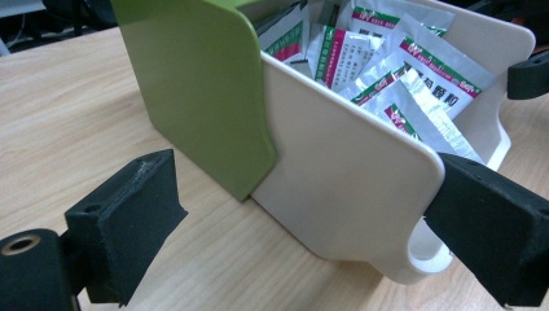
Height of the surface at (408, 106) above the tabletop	8 cm.
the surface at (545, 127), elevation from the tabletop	0 cm.
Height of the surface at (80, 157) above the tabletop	0 cm.
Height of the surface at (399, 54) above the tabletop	9 cm.
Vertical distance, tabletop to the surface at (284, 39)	10 cm.
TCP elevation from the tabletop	8 cm.
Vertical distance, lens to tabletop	17 cm.
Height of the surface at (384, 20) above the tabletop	10 cm.
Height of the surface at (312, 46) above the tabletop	9 cm.
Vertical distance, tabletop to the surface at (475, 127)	5 cm.
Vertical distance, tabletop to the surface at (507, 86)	8 cm.
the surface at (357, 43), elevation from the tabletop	9 cm.
